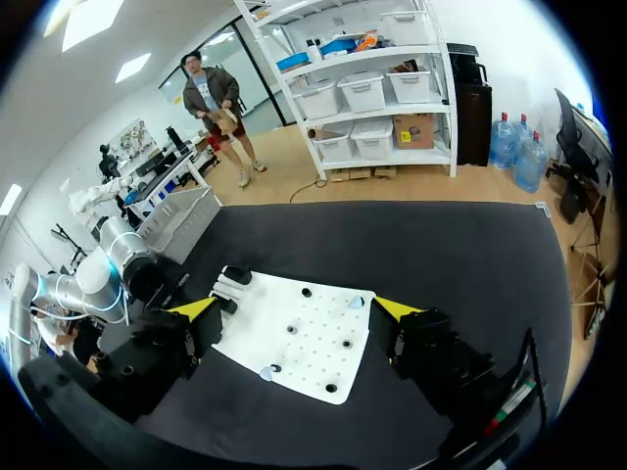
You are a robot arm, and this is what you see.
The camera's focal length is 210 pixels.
Pixel 143,116 sits deeper in the scene than pixel 469,305, by 9.4 feet.
The camera is separated from pixel 131,157 by 10.0 feet.
In the comparison between pixel 355,184 and pixel 259,103, the closer to the camera is pixel 355,184.
The estimated distance from pixel 355,184 to pixel 143,116 is 15.3 feet.
Looking at pixel 318,70 and pixel 185,314, what sits nearer the lens is pixel 185,314.
The distance separating pixel 259,103 and pixel 469,305 is roughly 13.2 feet.
